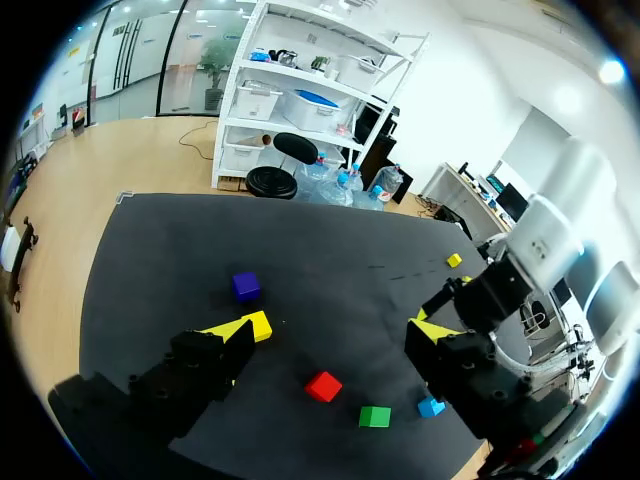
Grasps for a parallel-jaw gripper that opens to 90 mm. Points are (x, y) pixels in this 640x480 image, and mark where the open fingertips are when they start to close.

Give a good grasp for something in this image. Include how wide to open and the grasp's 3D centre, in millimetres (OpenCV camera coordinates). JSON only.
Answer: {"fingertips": [[226, 295], [262, 286]], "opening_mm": 54, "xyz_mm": [-119, 65, 273]}

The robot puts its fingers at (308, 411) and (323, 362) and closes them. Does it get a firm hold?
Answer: Yes

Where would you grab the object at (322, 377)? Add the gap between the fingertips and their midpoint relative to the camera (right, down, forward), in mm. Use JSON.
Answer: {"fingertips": [[304, 374], [334, 400]], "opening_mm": 54, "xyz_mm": [-13, 183, 223]}

